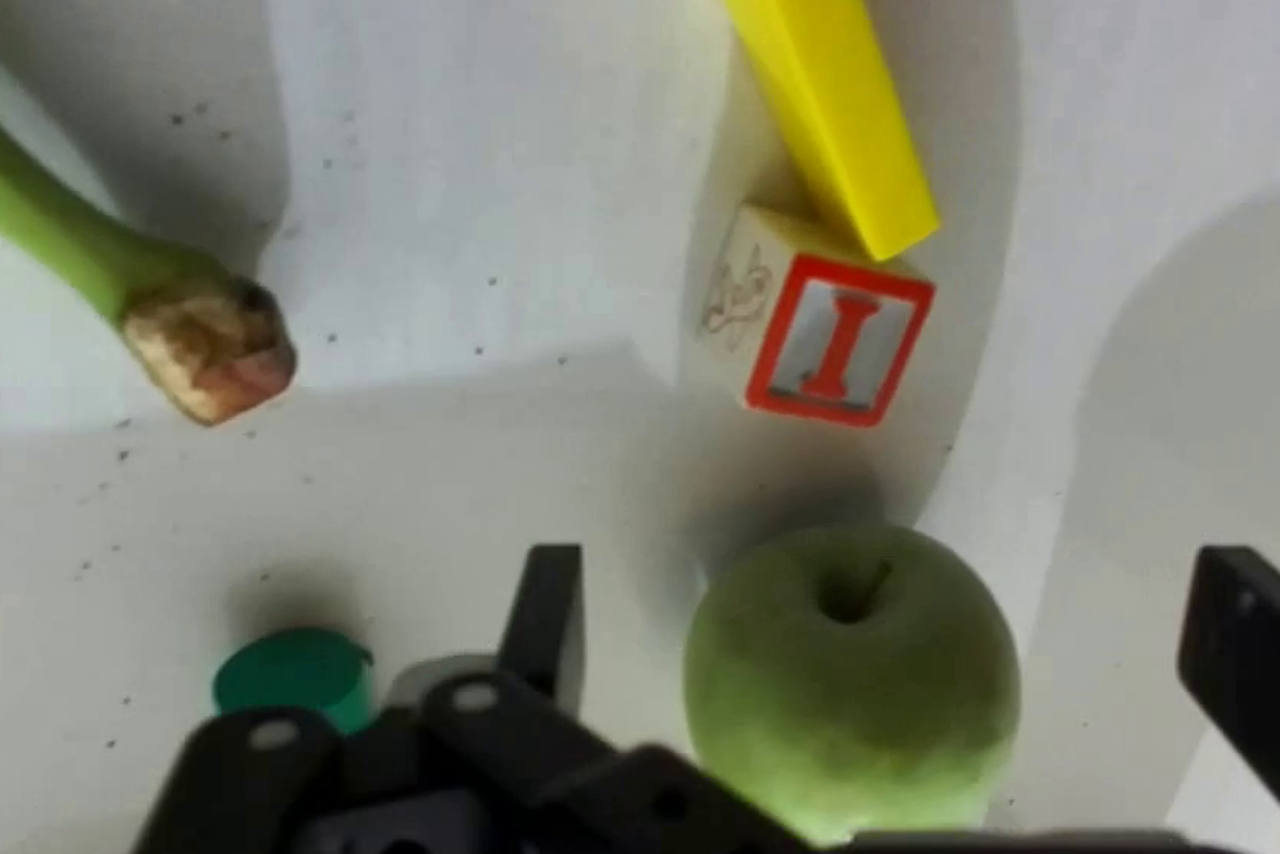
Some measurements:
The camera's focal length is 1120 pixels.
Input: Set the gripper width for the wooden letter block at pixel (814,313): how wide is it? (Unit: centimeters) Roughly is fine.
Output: About 4 cm, judging by the image.
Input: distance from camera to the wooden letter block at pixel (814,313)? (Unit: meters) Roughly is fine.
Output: The depth is 0.20 m.
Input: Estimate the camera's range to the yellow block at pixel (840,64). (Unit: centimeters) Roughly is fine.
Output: Looks like 18 cm.
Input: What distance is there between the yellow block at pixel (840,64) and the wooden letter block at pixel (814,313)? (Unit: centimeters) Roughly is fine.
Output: About 4 cm.
